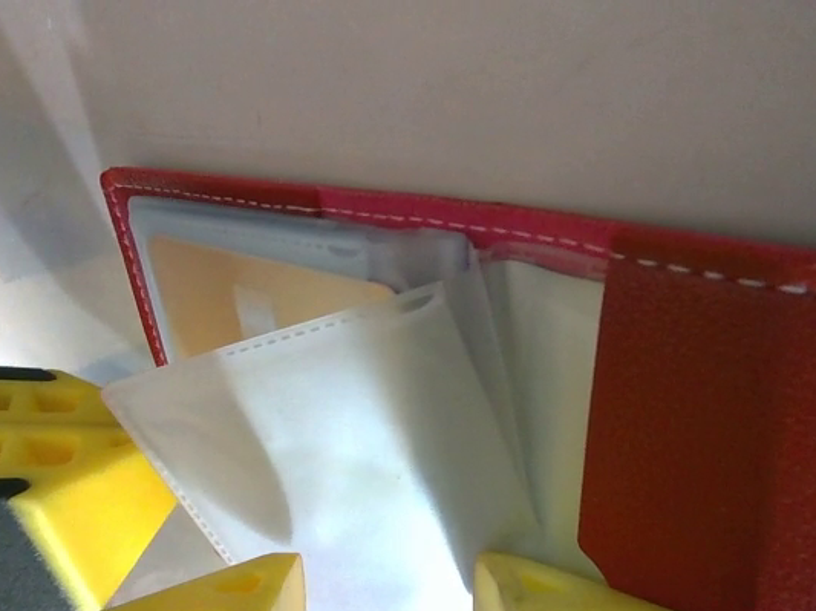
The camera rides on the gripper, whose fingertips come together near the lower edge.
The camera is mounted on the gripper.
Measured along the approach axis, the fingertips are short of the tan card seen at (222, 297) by 2.5 cm.
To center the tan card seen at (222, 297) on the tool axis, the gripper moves 2.8 cm to the left and 3.8 cm up.
